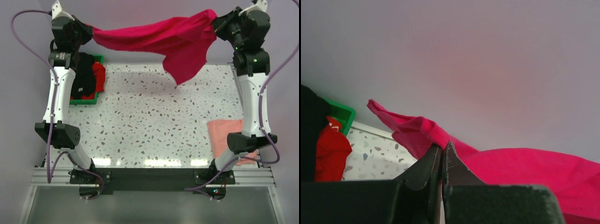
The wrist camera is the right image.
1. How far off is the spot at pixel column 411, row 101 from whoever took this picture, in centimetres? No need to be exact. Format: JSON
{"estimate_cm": 49}
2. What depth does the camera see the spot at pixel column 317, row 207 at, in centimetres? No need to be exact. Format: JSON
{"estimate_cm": 3}
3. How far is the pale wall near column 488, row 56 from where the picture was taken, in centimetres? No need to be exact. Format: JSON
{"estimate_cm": 37}
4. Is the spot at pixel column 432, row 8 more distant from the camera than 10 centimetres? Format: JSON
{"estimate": true}
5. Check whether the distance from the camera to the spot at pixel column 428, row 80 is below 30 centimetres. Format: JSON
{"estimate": false}
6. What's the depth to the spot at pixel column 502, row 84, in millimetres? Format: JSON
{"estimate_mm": 427}
